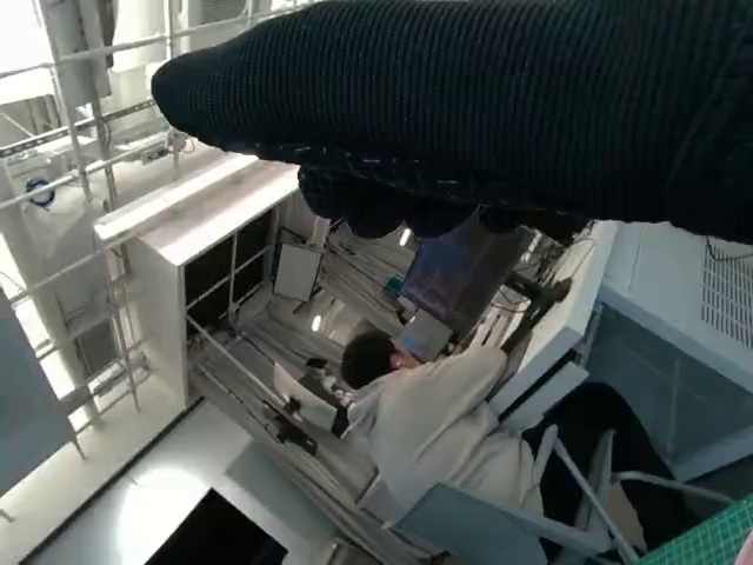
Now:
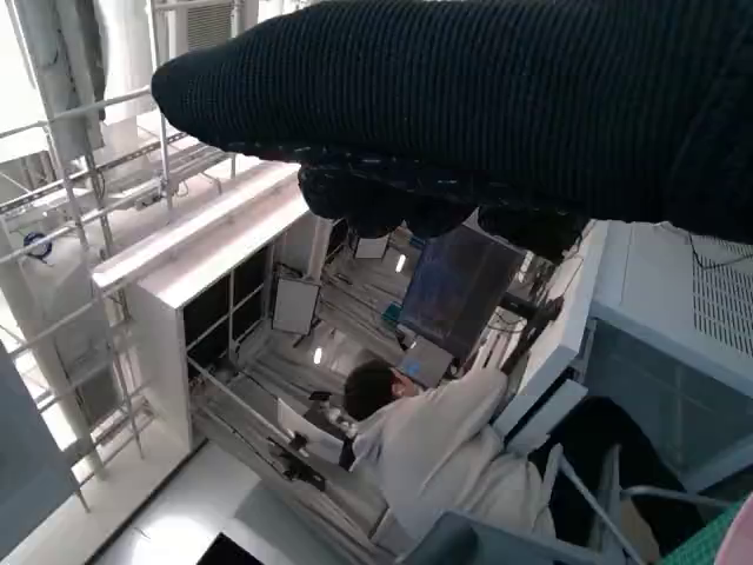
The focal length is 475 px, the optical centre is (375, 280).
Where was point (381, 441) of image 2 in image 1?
[376, 411]
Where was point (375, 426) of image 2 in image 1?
[370, 396]
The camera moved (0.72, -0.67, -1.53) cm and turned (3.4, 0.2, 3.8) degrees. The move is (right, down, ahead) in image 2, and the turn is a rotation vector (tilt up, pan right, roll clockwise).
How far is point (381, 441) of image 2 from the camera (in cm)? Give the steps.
Match in image 1: (376, 411)
Lens distortion: small
Corrected for the turn = (376, 411) rotated by (-3.4, -0.2, -3.8) degrees = (384, 442)
Shift in x = 384 - 381 = 3 px, too small to triangulate
Depth by eye ≈ 118.6 cm
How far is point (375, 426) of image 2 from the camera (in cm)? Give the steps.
Match in image 1: (370, 396)
Lens distortion: small
Corrected for the turn = (370, 396) rotated by (-3.4, -0.2, -3.8) degrees = (377, 426)
Shift in x = 377 - 375 = 2 px, too small to triangulate
Depth by eye ≈ 120.5 cm
